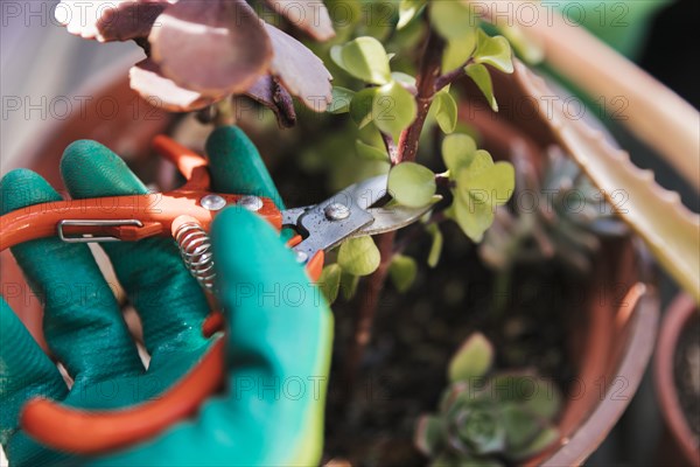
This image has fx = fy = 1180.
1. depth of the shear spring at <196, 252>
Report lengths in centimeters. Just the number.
39.8
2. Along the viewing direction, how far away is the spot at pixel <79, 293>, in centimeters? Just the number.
43.0
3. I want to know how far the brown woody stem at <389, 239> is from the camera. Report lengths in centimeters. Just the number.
47.0
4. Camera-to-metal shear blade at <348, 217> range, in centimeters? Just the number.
43.1
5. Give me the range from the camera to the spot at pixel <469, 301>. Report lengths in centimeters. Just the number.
62.4
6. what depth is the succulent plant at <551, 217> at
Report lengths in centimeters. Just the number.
57.8
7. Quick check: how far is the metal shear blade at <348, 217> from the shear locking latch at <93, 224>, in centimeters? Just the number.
9.1
